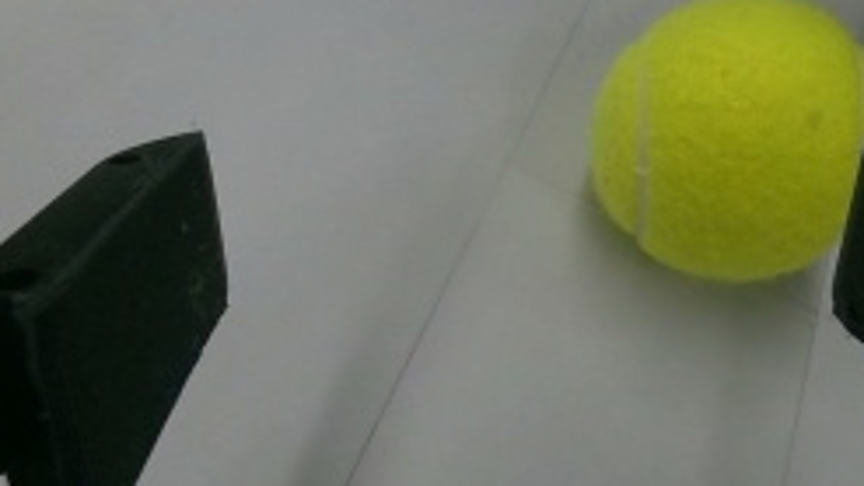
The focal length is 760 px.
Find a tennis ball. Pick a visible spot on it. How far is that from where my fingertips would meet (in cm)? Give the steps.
Where the fingertips would meet: pixel (516, 208), depth ≈ 10.8 cm
Tennis ball: pixel (743, 103), depth ≈ 15.1 cm
Forward = object depth - fingertip depth = 15.1 - 10.8 = 4.3 cm
Right of the fingertips ≈ 4.7 cm
Down from the fingertips ≈ -2.3 cm
Straight-line distance = sqrt(forward^2 + right^2 + down^2) = sqrt(4.3^2 + 4.7^2 + (-2.3)^2) = 6.8 cm
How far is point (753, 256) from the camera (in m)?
0.165
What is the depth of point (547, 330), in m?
0.184
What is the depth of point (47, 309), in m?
0.066
